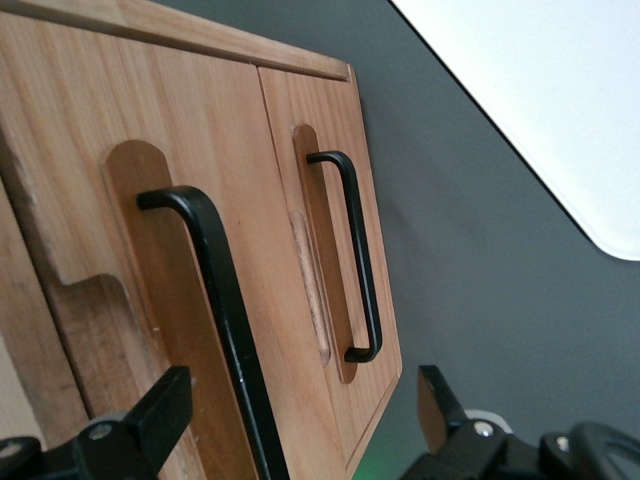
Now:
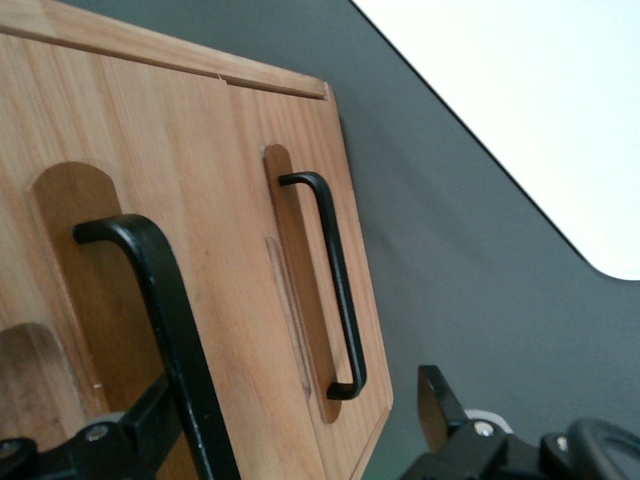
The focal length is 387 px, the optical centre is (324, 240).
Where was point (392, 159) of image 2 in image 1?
[409, 140]
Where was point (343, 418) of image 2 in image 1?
[358, 380]
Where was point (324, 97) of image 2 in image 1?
[347, 79]
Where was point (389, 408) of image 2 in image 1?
[398, 376]
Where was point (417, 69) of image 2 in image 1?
[437, 53]
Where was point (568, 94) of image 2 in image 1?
[582, 81]
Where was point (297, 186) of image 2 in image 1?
[323, 164]
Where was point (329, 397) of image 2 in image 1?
[346, 360]
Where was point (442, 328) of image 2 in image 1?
[451, 302]
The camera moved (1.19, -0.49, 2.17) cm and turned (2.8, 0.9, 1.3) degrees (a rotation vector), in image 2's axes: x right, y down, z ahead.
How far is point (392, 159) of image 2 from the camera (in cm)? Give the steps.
Match in image 1: (409, 140)
Lens distortion: small
Without the rotation = (409, 140) rotated by (-2.8, -0.9, -1.3) degrees = (400, 158)
Disparity in x = 400 - 392 = 8 px, too small to triangulate
Estimated depth ≈ 35.8 cm
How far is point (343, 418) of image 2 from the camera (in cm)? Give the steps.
Match in image 1: (358, 380)
Lens distortion: small
Without the rotation = (358, 380) rotated by (-2.8, -0.9, -1.3) degrees = (356, 401)
Disparity in y = 401 - 418 = -17 px
Pixels from centre = 401 - 240 = 161 px
Depth = (focal length × move down - pixels from centre × move ahead) / disparity = (387 × (-0.49) - 161 × 2.17) / (-17) = (-189.63 - 349.37) / (-17) = -539 / (-17) = 31.7 cm
